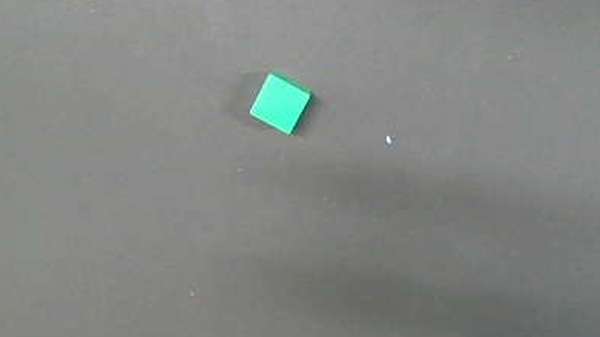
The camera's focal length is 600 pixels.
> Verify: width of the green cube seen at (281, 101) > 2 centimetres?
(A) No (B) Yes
B
